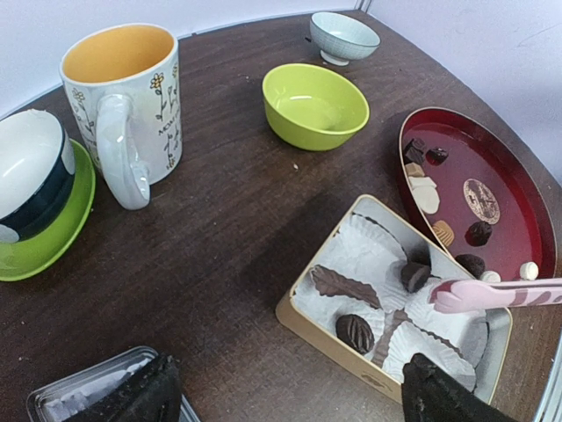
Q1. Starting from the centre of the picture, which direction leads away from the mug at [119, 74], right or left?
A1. right

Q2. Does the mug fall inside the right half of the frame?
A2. no

